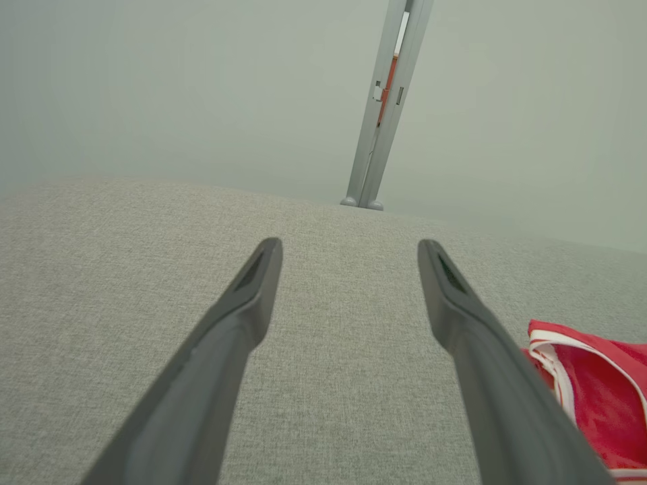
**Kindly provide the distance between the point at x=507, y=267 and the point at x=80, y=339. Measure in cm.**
39.7 centimeters

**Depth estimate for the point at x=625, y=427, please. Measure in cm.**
18.7 centimeters

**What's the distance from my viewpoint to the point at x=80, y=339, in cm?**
21.3 centimeters

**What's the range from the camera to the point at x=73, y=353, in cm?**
20.5 centimeters

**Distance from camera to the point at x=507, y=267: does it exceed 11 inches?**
Yep

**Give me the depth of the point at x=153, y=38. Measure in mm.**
587 millimeters

